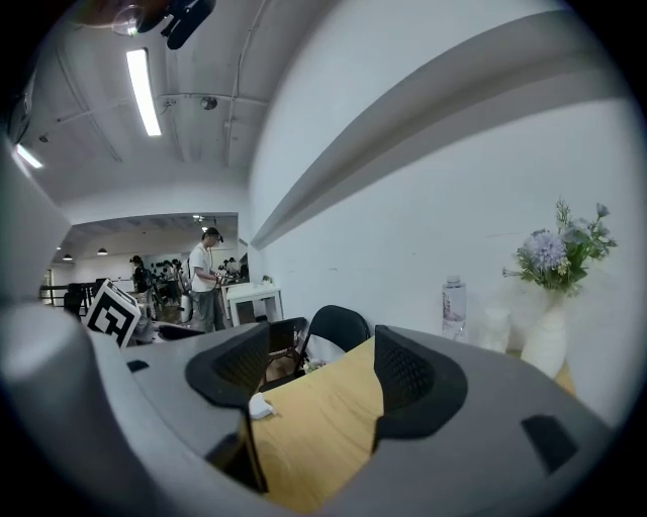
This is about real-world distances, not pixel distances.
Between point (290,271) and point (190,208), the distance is 237 cm.
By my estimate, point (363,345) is 47 cm from the camera.
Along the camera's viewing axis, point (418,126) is 37 cm out.
